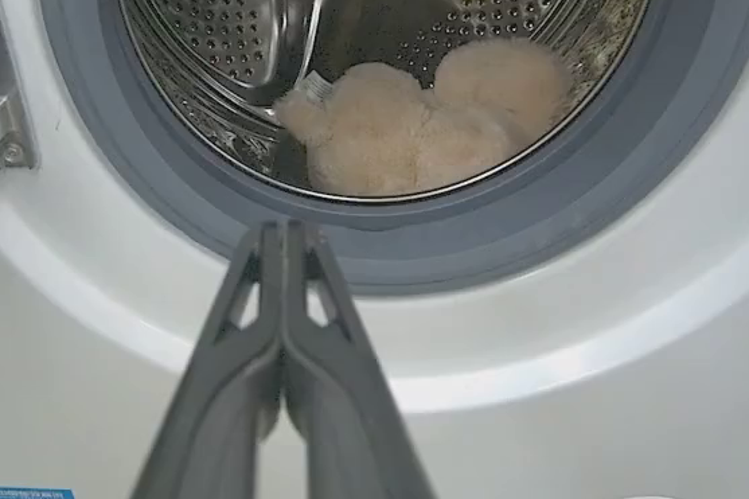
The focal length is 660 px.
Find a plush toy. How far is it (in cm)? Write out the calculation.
Position in the image: (400, 140)
Endpoints: (302, 144), (563, 95)
Size in the image = sqrt((563 - 302)^2 + (144 - 95)^2) = 266 px
True size ≈ 21.8 cm
Depth = focal length * true size / size in the image = 660 * 21.8 / 266 = 54.1 cm
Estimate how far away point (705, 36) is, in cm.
30.9
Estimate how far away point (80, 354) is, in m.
0.41
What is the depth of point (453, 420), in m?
0.43
